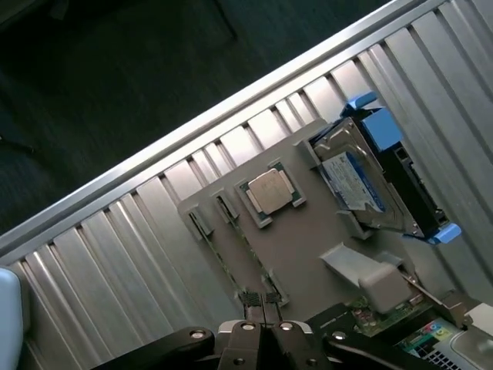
the square silver processor at column 271, row 190 physical width: 0.048 metres
depth reading for the square silver processor at column 271, row 190: 0.346 metres
